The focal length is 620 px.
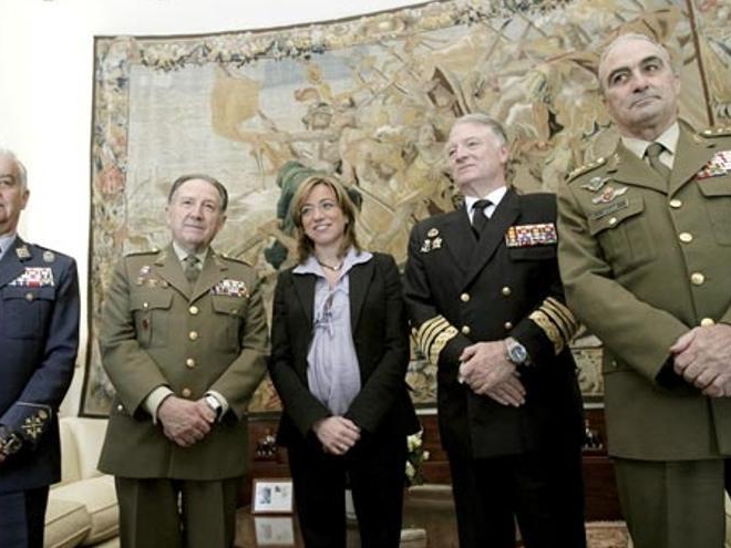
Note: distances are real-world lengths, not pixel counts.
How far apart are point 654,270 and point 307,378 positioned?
1065mm

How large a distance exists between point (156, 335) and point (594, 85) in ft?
7.92

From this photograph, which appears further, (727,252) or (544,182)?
(544,182)

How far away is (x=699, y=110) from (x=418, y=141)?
4.43 feet

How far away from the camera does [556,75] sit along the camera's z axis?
3164 millimetres

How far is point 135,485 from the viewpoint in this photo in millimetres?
1812

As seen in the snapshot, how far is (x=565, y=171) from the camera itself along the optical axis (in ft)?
10.3

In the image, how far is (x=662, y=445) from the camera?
53.2 inches

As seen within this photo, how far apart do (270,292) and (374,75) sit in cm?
137

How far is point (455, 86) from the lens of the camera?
3.35m

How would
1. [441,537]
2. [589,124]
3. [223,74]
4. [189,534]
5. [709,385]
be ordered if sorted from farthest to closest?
[223,74], [589,124], [441,537], [189,534], [709,385]

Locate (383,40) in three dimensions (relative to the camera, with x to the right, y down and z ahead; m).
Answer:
(0.10, -1.33, 3.52)

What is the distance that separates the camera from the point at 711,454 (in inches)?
51.6

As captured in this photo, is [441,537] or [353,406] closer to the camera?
[353,406]

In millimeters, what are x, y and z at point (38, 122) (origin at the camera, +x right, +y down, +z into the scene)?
(-2133, -989, 3994)

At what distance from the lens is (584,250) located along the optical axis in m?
1.54

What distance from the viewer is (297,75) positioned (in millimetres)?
3670

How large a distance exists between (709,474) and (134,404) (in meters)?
1.48

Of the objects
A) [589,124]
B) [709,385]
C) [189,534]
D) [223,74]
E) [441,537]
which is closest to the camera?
[709,385]

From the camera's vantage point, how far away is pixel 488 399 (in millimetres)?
1664

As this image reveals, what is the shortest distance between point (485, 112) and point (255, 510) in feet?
7.40

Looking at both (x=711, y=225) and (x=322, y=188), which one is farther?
(x=322, y=188)

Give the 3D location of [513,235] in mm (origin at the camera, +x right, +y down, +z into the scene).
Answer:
(426, -112, 1798)
